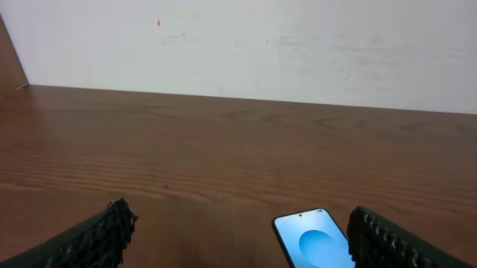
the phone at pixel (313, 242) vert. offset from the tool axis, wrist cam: down 154 mm
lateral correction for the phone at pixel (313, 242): right 82 mm
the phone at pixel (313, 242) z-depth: 268 mm
